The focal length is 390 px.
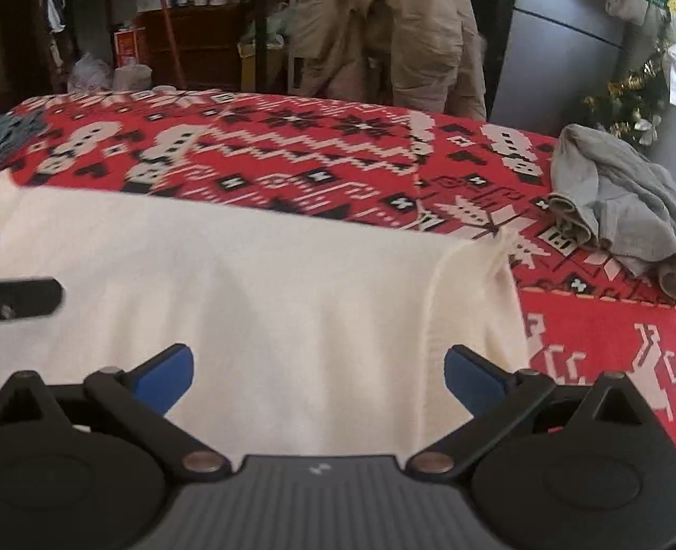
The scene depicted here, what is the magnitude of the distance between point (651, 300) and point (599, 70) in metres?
1.445

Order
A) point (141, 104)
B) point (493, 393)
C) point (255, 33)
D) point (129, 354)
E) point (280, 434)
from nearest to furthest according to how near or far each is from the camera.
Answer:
1. point (493, 393)
2. point (280, 434)
3. point (129, 354)
4. point (141, 104)
5. point (255, 33)

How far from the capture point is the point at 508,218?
309 mm

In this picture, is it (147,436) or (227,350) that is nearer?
(147,436)

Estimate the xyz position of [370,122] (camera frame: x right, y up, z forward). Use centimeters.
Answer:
(3.8, 17.3, 42.4)

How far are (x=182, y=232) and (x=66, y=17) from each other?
213.3 centimetres

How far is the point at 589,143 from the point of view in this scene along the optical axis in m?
0.352

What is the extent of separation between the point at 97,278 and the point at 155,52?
1.792 meters

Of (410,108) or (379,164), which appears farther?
(410,108)

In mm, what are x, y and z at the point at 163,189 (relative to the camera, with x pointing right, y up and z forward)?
(-148, 71, 303)

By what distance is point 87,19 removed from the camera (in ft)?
5.190

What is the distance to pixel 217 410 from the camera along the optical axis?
0.163 meters

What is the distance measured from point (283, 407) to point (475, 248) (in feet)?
0.505

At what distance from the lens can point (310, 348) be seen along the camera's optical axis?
18.8 cm

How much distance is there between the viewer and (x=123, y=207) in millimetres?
254

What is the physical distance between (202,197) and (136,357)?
16.0cm

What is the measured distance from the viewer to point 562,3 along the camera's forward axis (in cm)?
101.1

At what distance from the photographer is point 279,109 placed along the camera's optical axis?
0.442m

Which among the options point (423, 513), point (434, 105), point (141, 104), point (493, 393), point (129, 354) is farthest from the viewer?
point (434, 105)

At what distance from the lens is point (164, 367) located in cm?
10.5

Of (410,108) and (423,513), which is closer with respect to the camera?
(423,513)

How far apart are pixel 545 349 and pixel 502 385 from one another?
0.482 feet

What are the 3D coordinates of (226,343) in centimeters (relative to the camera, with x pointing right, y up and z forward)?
(-5.5, -3.4, 18.7)
